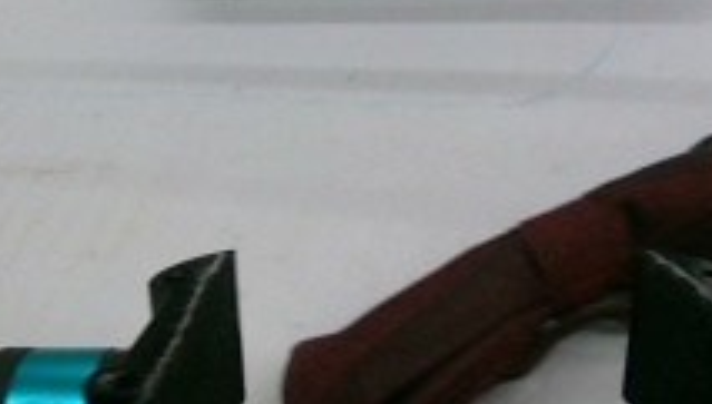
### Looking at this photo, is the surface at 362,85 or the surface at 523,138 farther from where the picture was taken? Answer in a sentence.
Of the surface at 362,85 and the surface at 523,138, the one farther from the camera is the surface at 362,85.

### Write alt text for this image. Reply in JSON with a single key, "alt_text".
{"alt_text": "Black gripper jaws near a long, dark red, cloth-like item on a white surface"}

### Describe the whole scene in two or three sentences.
The view looks over a mostly bare white surface with faint marks and grey bands across it. A long, dark red item that looks like folded cloth reaches from the bottom middle to the right edge. Two black gripper jaws stick up at the bottom, and a shiny teal band shows beside the left one.

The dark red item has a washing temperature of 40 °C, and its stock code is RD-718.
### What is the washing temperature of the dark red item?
Its washing temperature is 40 °C.

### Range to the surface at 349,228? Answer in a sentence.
The distance between the lens and the surface at 349,228 is 18.8 centimeters.

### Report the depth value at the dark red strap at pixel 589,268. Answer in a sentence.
From the lens, the dark red strap at pixel 589,268 is about 13.6 centimeters away.

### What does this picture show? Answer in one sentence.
A dark red, folded piece of what looks like fabric lies on a white surface, with the black jaws of a gripper at the lower left and right.

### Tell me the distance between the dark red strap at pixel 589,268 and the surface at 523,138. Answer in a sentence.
A string stretched from the dark red strap at pixel 589,268 to the surface at 523,138 would measure 6.9 centimeters.

